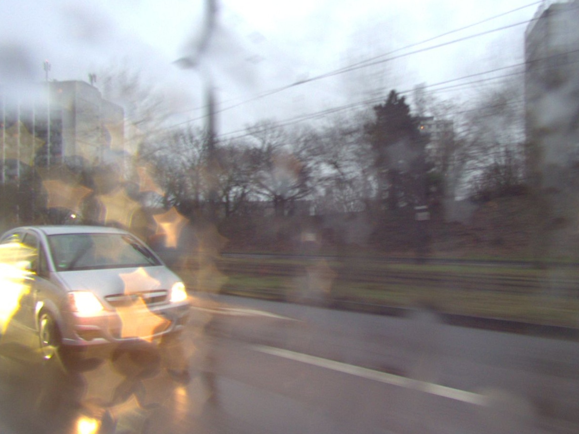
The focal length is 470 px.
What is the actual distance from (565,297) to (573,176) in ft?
78.0

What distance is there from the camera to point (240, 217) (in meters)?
61.1

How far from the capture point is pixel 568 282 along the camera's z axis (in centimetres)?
1313

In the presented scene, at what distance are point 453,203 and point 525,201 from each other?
6.30m

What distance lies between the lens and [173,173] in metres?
50.4

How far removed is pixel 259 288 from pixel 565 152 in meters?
25.1

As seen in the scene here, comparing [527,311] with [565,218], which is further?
[565,218]

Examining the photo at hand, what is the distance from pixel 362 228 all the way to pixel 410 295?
3304 centimetres

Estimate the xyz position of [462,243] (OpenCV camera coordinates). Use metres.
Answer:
(12.55, 1.87, 33.37)

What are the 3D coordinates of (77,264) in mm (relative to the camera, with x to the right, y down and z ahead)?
(-3515, 767, 8342)

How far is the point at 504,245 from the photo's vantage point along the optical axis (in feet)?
102

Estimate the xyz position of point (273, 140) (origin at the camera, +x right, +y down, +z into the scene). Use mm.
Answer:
(-1345, -6640, 42882)

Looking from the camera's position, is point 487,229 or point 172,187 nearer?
point 487,229

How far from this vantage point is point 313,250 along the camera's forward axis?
41620 millimetres

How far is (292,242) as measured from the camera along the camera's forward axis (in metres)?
45.6

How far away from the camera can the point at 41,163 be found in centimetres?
2620

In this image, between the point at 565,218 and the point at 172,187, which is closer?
the point at 565,218

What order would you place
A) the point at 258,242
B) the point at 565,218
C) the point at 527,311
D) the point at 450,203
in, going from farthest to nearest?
the point at 258,242 → the point at 450,203 → the point at 565,218 → the point at 527,311

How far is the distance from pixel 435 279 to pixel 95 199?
39686mm

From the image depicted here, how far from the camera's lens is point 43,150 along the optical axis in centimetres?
2443

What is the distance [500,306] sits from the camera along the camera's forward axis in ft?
26.6

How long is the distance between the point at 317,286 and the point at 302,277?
250 centimetres

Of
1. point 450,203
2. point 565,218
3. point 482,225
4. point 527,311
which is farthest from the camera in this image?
point 450,203
